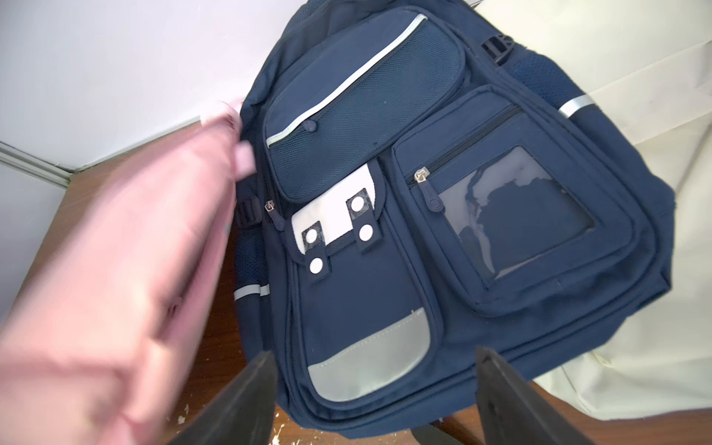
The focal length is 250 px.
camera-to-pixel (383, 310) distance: 8 inches
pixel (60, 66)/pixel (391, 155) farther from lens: pixel (60, 66)
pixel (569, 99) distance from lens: 8 inches
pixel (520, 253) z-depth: 7 inches
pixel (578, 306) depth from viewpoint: 6 inches
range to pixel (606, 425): 7 inches
